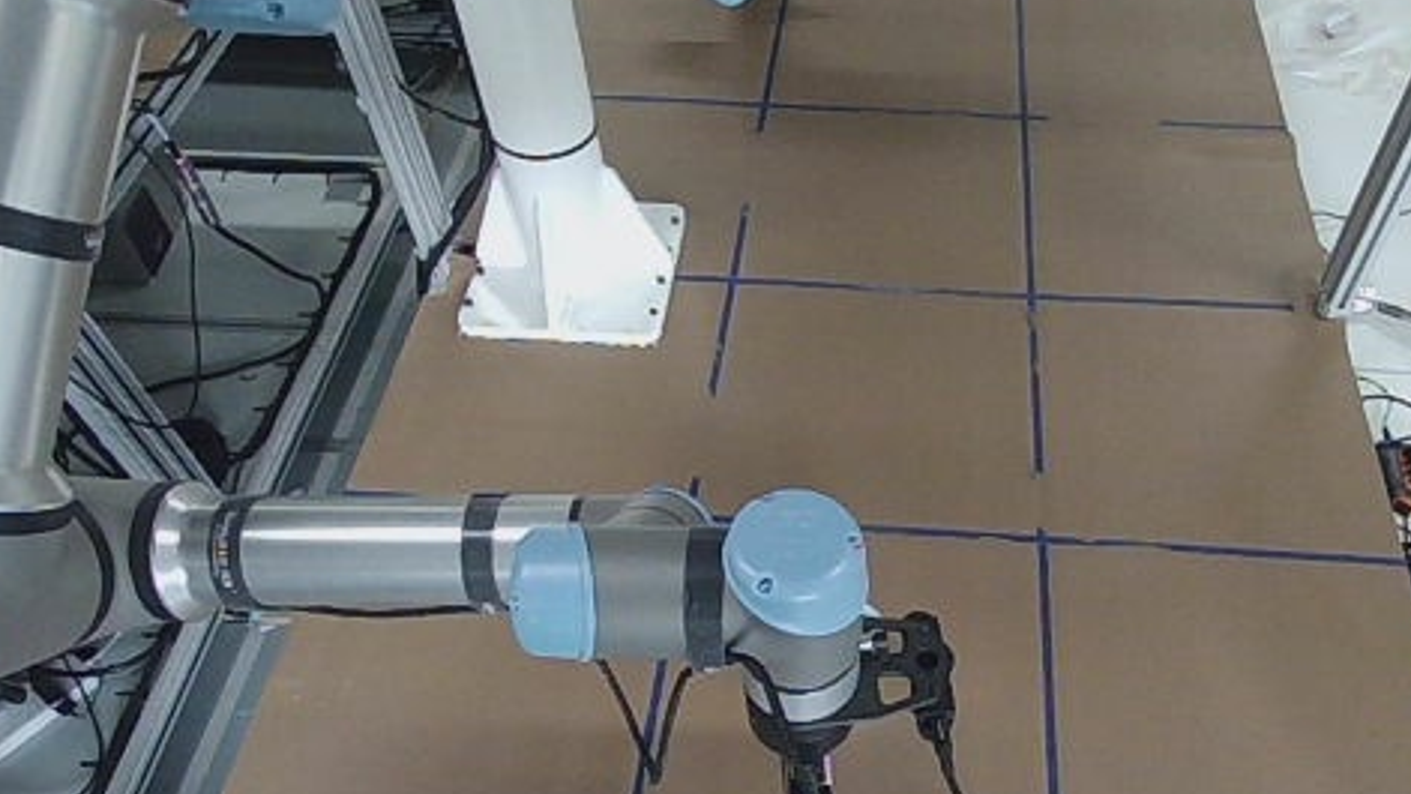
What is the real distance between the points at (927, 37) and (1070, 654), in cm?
118.0
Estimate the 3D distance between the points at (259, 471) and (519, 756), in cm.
145.6
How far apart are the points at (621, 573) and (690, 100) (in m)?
1.340
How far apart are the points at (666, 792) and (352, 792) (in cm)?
30.3
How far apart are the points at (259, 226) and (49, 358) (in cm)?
236.9
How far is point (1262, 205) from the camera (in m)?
1.582
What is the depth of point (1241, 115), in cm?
170.5
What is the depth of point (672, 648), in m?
0.606
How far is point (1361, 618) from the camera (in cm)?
118.0
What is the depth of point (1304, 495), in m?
1.275
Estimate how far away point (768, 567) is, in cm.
57.2
